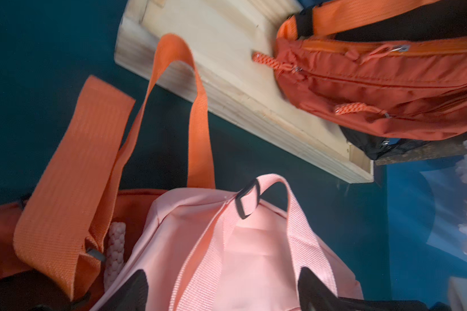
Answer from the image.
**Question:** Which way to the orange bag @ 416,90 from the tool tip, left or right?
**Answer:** right

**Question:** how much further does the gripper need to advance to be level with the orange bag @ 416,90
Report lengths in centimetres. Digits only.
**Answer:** 19.7

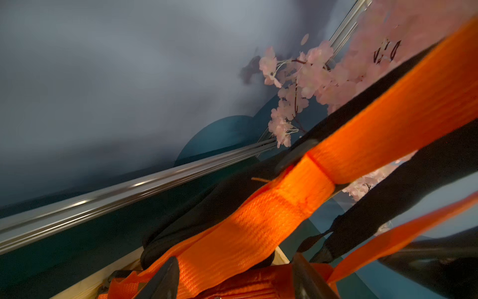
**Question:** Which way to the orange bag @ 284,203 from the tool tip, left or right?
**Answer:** right

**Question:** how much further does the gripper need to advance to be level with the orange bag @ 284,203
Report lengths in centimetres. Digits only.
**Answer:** 1.8

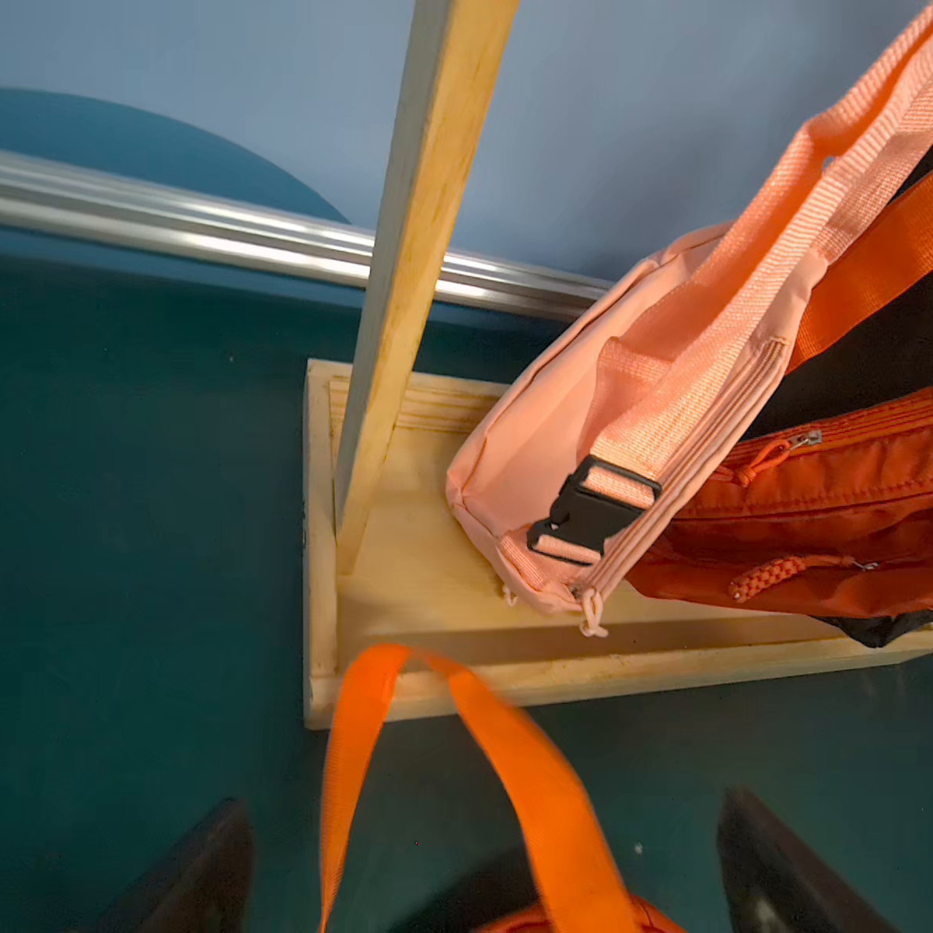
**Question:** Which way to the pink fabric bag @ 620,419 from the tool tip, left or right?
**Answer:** right

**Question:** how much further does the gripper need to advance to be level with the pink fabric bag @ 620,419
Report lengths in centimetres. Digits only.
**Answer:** 16.0

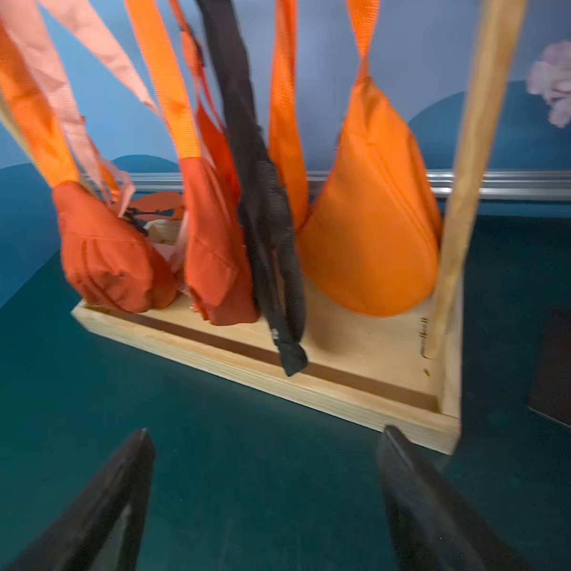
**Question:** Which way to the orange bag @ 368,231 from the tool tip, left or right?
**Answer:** right

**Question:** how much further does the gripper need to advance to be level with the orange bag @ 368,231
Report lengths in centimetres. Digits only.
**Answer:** 25.1

